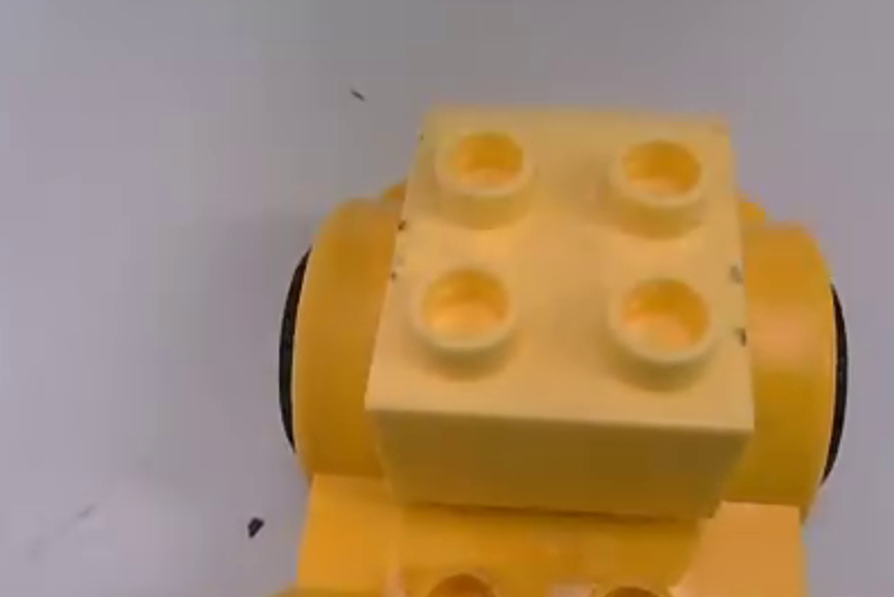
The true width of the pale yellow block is 0.03 m.
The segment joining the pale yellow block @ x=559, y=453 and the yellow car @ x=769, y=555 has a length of 0.03 m.
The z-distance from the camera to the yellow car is 0.09 m.
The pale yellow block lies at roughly 0.08 m from the camera.
